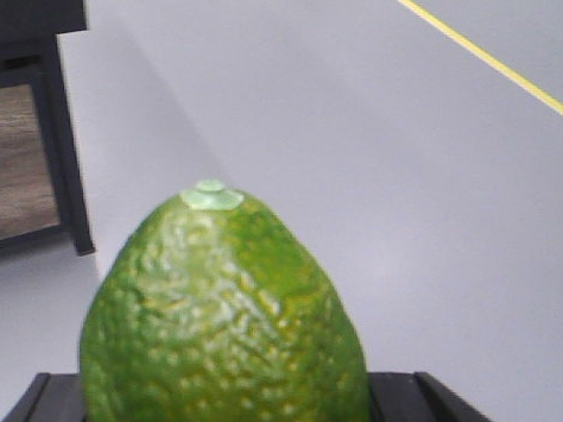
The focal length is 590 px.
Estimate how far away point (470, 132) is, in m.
2.046
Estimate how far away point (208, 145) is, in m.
1.913
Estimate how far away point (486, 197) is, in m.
1.798
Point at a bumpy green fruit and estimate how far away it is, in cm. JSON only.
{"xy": [225, 370], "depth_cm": 10.0}
